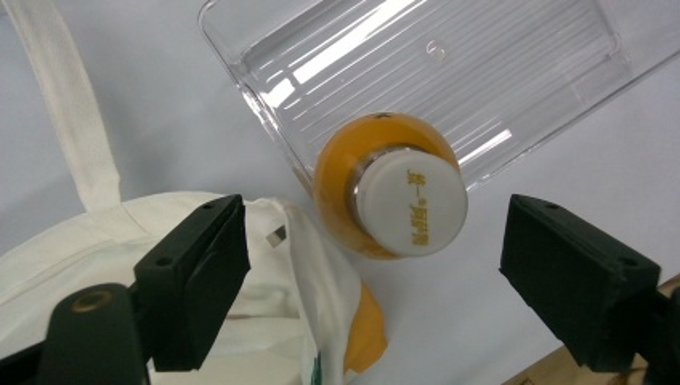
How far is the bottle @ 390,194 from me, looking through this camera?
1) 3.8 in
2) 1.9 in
1
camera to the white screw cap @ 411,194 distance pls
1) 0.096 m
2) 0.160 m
1
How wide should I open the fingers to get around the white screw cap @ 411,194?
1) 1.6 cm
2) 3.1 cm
2
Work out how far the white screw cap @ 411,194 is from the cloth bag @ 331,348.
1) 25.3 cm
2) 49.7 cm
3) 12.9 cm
3
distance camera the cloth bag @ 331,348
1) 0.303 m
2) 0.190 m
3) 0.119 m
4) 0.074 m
2
